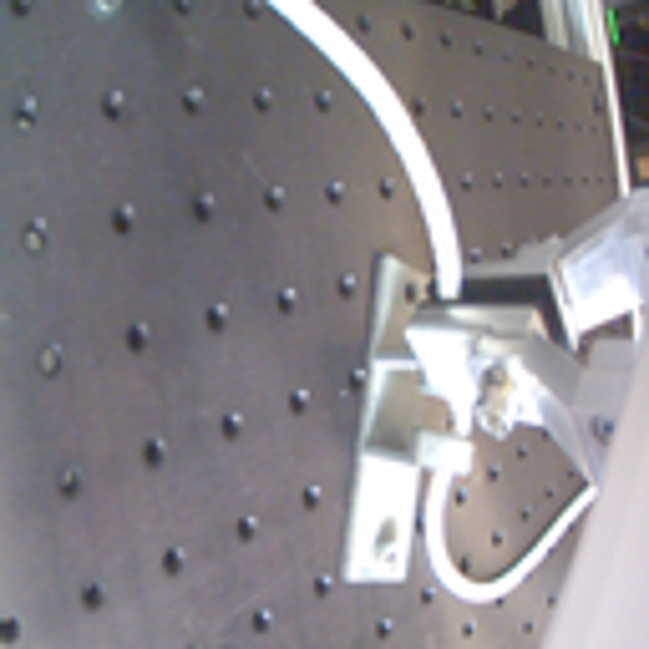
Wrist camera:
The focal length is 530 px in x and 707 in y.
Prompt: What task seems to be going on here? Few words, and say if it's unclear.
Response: Unclear, maybe working on a mounted fixture

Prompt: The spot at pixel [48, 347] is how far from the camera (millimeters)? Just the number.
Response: 126

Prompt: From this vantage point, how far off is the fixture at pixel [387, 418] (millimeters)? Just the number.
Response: 189

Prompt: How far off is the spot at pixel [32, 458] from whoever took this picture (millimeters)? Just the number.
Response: 122

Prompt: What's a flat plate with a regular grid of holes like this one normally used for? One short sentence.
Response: It's used for bolting parts and fixtures down at repeatable positions.

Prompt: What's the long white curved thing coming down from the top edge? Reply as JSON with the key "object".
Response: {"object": "white cable or tube"}

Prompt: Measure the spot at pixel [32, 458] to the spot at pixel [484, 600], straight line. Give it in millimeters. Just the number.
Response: 197

